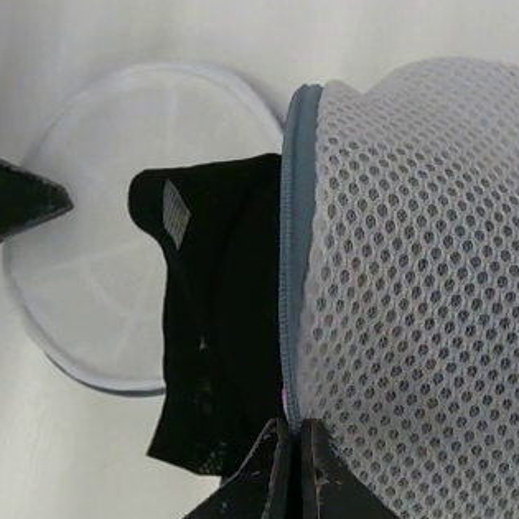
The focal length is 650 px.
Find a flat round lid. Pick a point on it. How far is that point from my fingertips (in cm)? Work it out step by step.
Where the fingertips would meet: at (298, 432), depth ≈ 14.9 cm
Flat round lid: at (101, 290), depth ≈ 33.7 cm
Forward = object depth − fingertip depth = 33.7 − 14.9 = 18.8 cm
Right of the fingertips ≈ -10.8 cm
Down from the fingertips ≈ -4.8 cm
Distance = √(forward² + right² + down²) = √(18.8² + (-10.8)² + (-4.8)²) = 22.2 cm
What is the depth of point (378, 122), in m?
0.158
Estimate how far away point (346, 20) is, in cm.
28.8
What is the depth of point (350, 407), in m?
0.144
